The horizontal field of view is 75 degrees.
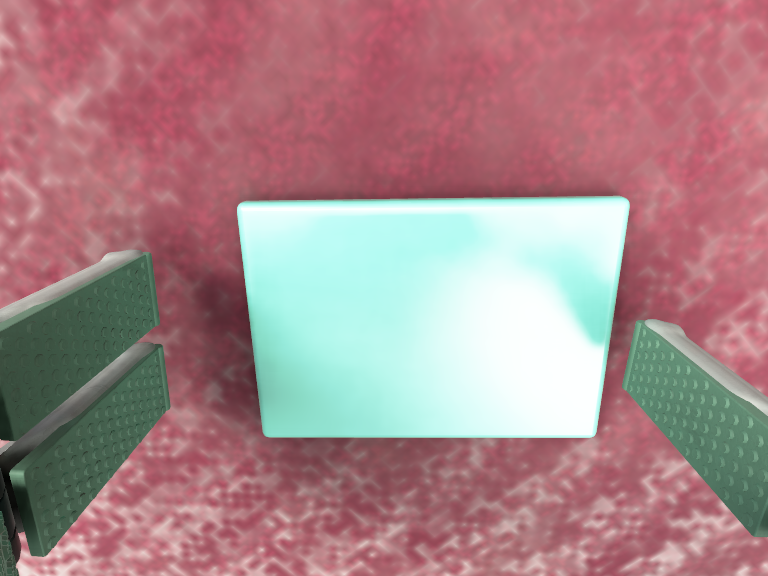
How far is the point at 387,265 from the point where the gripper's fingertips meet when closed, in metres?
0.029

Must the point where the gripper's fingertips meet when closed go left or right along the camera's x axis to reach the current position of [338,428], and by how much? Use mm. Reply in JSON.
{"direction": "left", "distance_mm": 22}

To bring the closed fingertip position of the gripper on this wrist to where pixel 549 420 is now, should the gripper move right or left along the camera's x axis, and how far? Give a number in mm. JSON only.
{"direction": "right", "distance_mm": 64}

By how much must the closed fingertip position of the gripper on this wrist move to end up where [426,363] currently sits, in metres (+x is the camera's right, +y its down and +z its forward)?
(0.013, 0.010, 0.020)

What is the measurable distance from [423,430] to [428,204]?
0.307 feet

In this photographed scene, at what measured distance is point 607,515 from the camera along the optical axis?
228mm

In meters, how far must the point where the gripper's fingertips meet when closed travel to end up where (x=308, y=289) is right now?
0.039

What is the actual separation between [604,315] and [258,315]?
0.430ft

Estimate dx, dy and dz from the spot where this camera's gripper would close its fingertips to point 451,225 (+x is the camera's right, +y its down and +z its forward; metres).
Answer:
(0.021, -0.042, 0.002)

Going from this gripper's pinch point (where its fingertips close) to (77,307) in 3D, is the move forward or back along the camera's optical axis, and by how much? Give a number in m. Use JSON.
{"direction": "back", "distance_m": 0.045}

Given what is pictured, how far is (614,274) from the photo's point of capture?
181 millimetres

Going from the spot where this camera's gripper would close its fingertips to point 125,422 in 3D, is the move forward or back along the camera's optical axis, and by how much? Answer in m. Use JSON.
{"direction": "back", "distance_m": 0.020}

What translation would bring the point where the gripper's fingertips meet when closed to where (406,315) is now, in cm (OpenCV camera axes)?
(0.5, -0.9, 1.4)

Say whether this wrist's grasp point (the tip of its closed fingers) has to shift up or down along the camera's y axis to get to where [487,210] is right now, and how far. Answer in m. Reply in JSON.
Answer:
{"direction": "up", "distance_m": 0.047}

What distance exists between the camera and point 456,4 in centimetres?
16.1

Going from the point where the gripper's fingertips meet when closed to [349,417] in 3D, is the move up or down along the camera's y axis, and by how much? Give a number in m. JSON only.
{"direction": "down", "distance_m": 0.034}

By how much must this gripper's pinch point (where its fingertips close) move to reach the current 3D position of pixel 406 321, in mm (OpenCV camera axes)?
(5, -7, 15)

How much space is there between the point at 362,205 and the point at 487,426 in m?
0.104

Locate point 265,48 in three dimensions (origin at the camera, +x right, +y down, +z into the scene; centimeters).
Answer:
(-4.0, -8.0, 16.6)

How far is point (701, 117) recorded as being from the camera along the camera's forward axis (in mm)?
170
